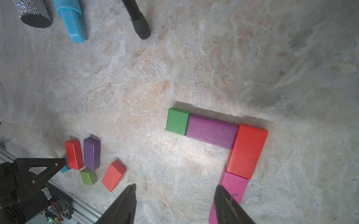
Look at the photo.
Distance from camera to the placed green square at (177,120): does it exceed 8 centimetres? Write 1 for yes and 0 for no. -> 1
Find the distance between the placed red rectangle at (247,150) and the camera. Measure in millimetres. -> 151 millimetres
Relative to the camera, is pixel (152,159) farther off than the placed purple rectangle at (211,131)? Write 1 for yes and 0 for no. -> 1
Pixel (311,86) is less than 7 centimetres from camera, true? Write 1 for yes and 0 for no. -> 0
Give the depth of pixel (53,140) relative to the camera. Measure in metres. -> 0.320 metres
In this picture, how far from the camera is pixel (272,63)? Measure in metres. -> 0.138 metres
